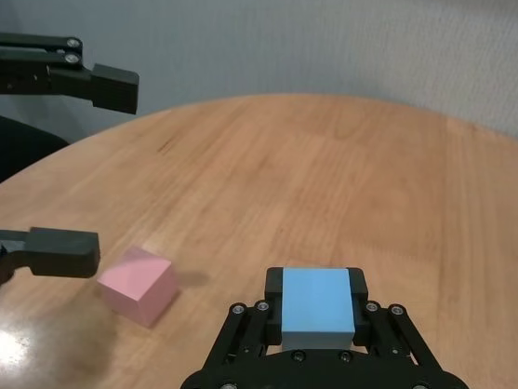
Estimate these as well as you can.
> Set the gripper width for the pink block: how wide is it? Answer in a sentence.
From the image, the width of the pink block is estimated at 4.0 cm.
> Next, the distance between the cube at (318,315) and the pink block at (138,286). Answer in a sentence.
The cube at (318,315) and the pink block at (138,286) are 11.9 cm apart.
